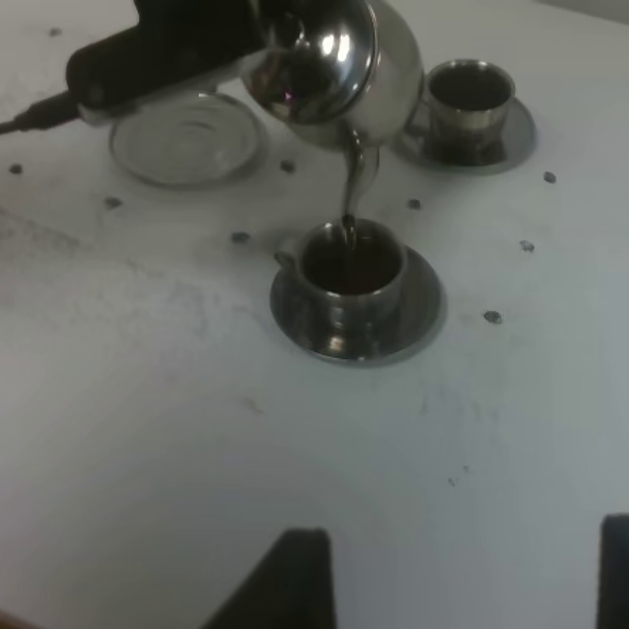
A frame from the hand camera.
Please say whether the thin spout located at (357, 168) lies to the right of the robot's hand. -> nope
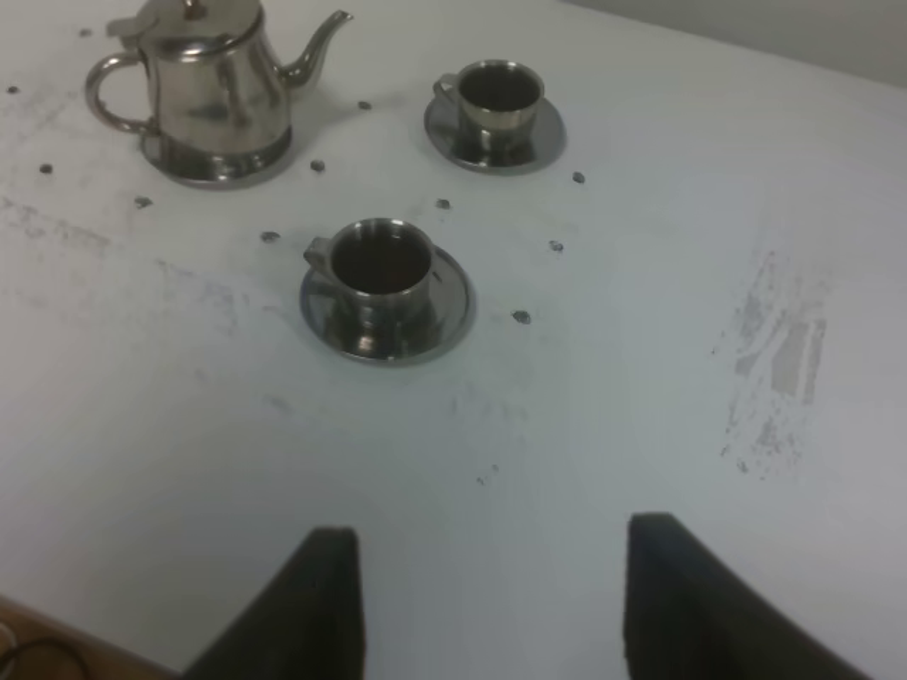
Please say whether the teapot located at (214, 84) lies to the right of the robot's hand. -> nope
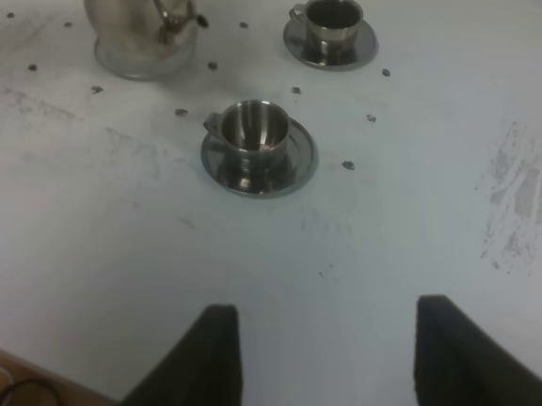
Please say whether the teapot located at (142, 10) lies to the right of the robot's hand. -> nope
